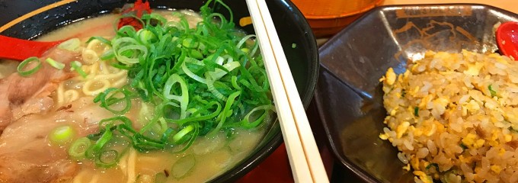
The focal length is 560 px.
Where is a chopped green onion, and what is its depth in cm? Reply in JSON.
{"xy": [113, 100], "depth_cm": 26.0}
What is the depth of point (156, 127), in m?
0.248
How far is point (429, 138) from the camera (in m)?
0.302
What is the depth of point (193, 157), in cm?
24.3
